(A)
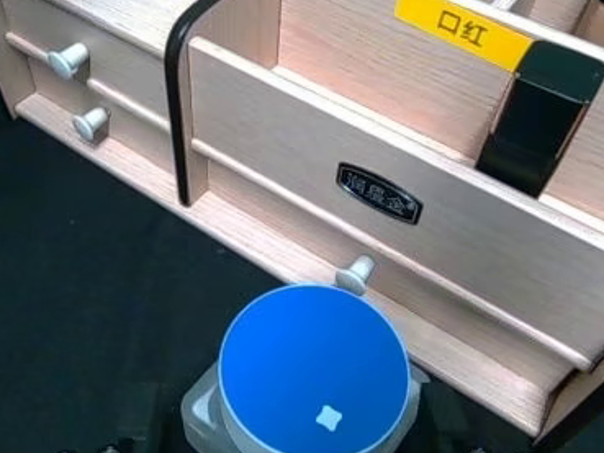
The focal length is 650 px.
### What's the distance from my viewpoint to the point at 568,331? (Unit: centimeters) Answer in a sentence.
The scene depth at the point at 568,331 is 19.8 centimetres.

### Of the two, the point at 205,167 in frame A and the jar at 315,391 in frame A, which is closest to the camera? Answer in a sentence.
Of the point at 205,167 in frame A and the jar at 315,391 in frame A, the camera is closer to the jar at 315,391 in frame A.

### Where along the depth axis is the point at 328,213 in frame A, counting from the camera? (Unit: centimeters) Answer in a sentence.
From the lens, the point at 328,213 in frame A is about 22.9 centimetres away.

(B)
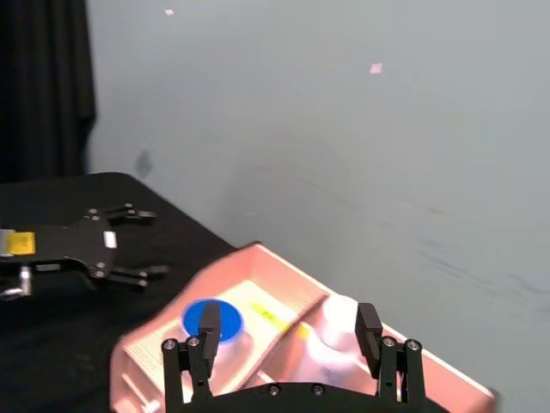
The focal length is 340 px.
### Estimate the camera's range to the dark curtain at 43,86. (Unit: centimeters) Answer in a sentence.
Relative to the camera, the dark curtain at 43,86 sits at a depth of 79.5 centimetres.

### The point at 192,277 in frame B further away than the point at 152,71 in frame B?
No.

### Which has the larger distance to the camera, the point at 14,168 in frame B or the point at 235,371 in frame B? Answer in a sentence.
For the point at 14,168 in frame B versus the point at 235,371 in frame B, the deeper object is the point at 14,168 in frame B.

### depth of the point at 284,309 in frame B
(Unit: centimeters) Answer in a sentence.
The depth of the point at 284,309 in frame B is 39.8 centimetres.

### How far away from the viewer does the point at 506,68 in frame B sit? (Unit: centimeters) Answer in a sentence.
The photo places the point at 506,68 in frame B at a depth of 34.9 centimetres.

